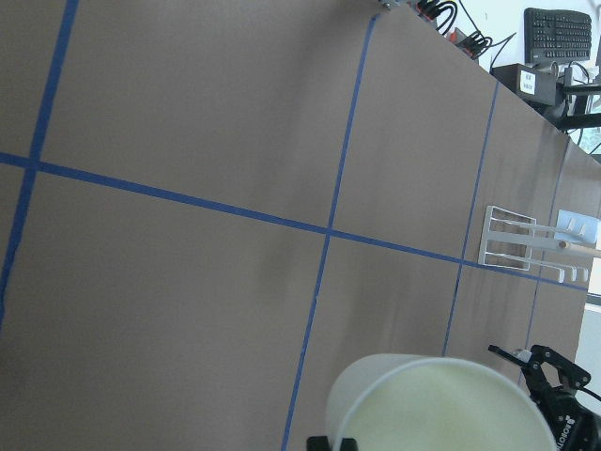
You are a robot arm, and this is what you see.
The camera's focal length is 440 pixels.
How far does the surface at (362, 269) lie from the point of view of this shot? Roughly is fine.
73 centimetres.

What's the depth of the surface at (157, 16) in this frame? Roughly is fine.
48 centimetres.

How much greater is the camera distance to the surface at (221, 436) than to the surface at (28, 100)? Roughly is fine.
18 centimetres.

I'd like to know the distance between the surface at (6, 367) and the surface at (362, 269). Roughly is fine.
50 centimetres.

